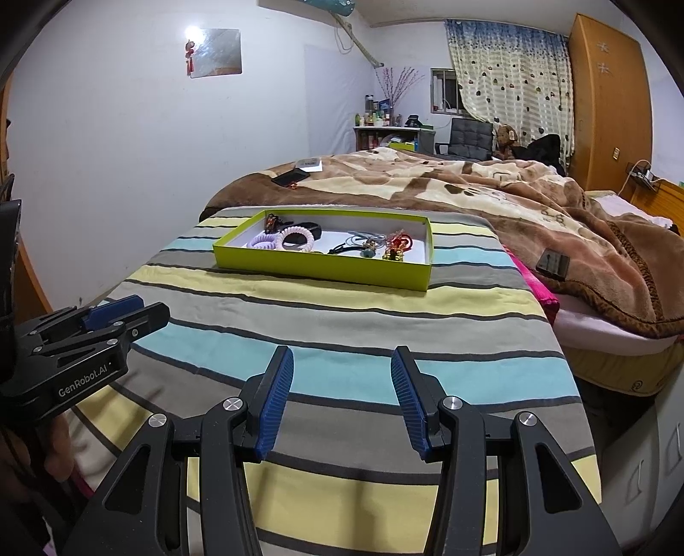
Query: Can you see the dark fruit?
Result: No.
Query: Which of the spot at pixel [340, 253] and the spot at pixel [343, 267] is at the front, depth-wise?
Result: The spot at pixel [343, 267].
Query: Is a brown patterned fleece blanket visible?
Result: Yes.
